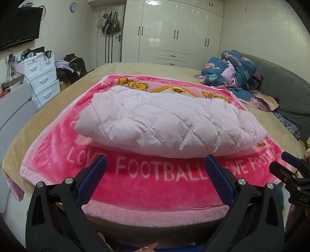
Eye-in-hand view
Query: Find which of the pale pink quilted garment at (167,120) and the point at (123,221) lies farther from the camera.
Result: the pale pink quilted garment at (167,120)
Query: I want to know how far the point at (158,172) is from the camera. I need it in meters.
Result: 0.270 m
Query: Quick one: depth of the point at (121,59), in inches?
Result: 100.1 in
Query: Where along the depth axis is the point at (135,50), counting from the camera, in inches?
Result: 92.4 in
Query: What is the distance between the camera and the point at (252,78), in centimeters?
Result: 111.0 cm
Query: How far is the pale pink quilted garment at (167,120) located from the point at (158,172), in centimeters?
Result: 12.4 cm
